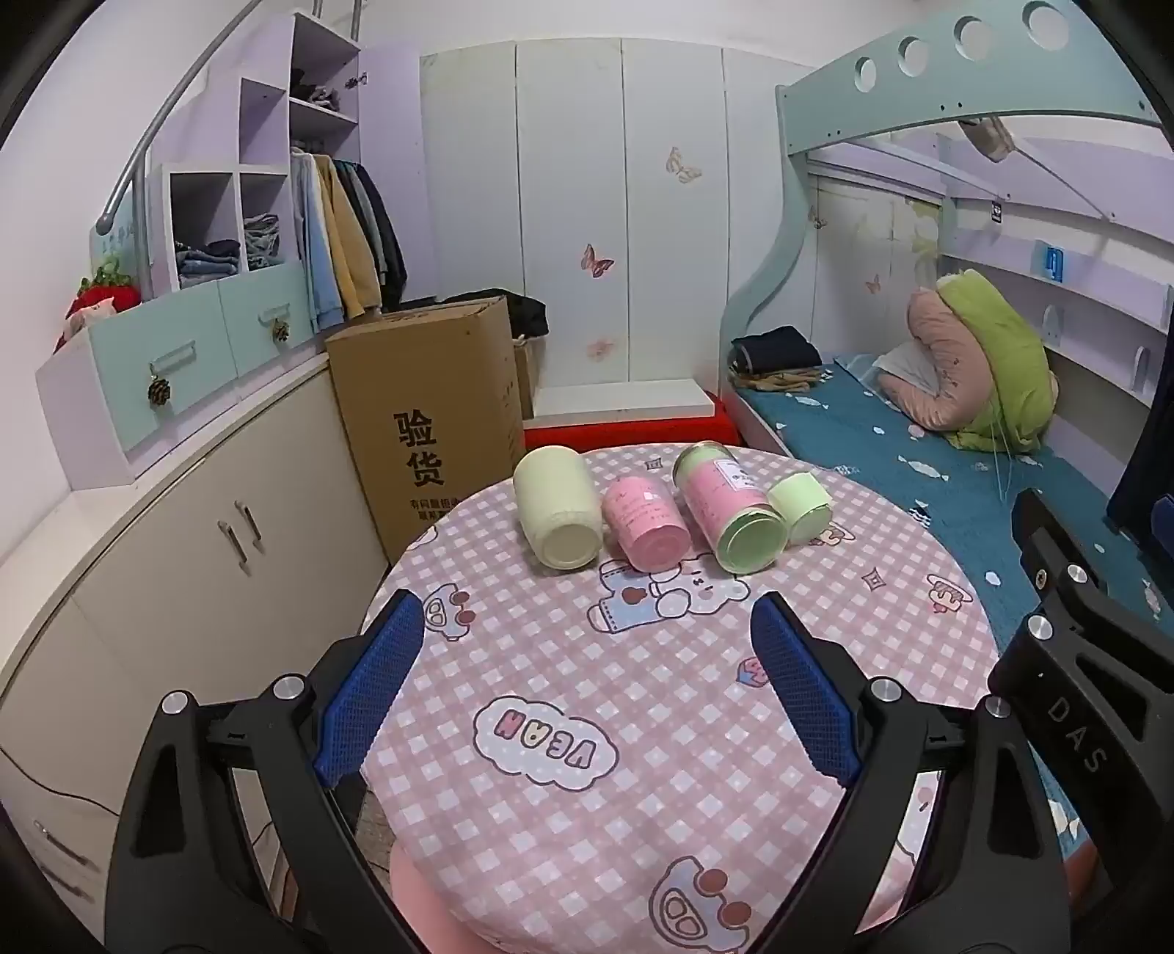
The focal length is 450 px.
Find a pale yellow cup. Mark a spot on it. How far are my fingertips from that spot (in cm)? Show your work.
Where the fingertips would meet: at (587, 590), depth ≈ 13.1 cm
Pale yellow cup: at (560, 514), depth ≈ 37.0 cm
Ahead = object depth - fingertip depth = 37.0 - 13.1 = 23.9 cm
Right of the fingertips ≈ -2.3 cm
Down from the fingertips ≈ 0.0 cm
Total distance = √(ahead² + right² + down²) = √(23.9² + (-2.3)² + 0.0²) = 24.0 cm
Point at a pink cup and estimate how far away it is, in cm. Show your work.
Position in the image: (646, 521)
Edges: (622, 477), (670, 567)
Apparent span = √((670 - 622)² + (567 - 477)²) = 102 px
Real span ≈ 9.1 cm
Distance from the camera = focal length · real span / apparent span = 450 · 9.1 / 102 = 40.1 cm
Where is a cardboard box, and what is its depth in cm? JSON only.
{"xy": [425, 385], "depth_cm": 104.5}
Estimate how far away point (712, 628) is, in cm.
32.6
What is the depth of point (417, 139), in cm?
123.7
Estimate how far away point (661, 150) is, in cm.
134.9
